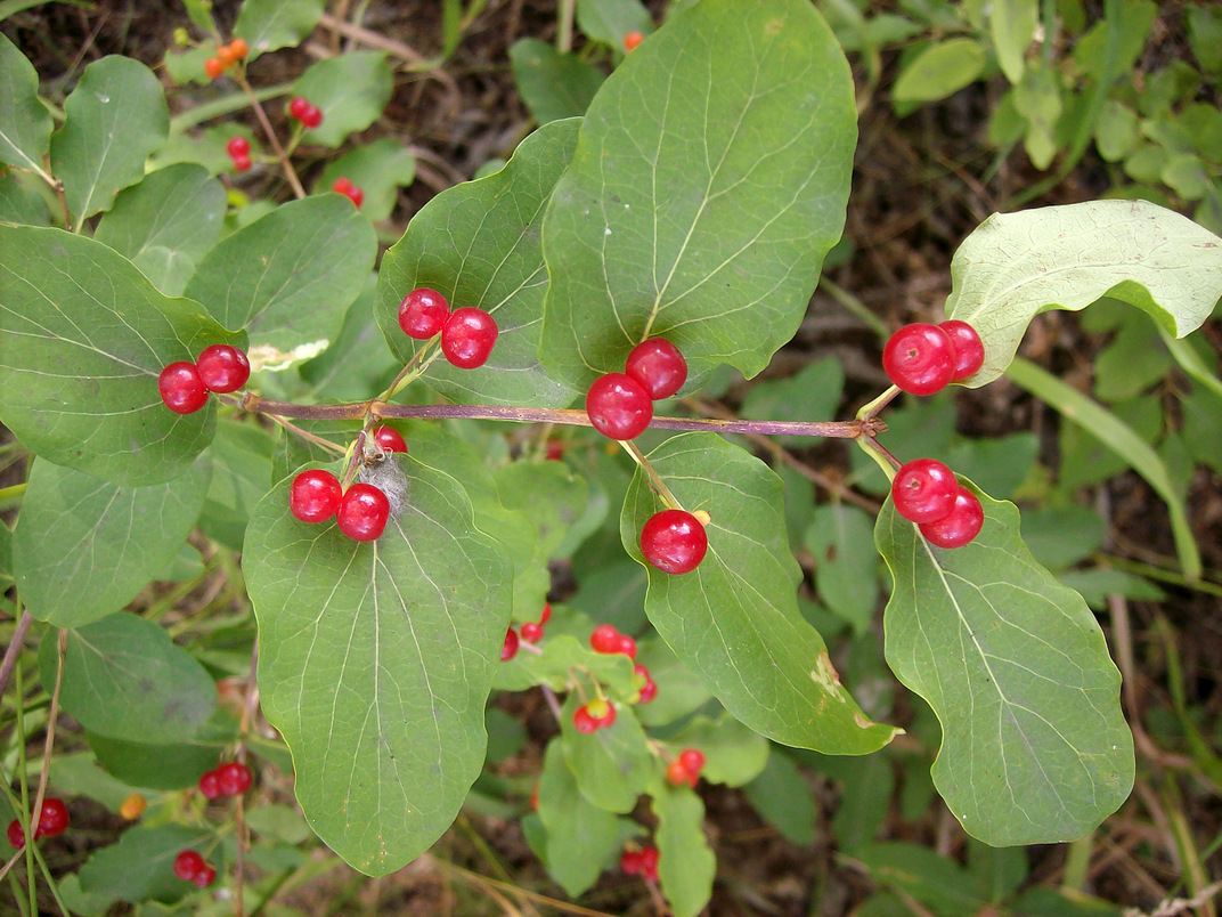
Measured end to end, the berry pair on stalk @ (451, 326) is approximately 1.3 cm.
From the lens, the green leaf @ (379, 660) is about 11.1 cm away.
Of the two objects, the green leaf @ (379, 660) and the pair of red berries @ (635, 389), the larger is the green leaf.
Width-wise, the berry pair on stalk @ (451, 326) comes in at 0.7 cm.
Width-wise, the green leaf @ (379, 660) comes in at 2.9 cm.
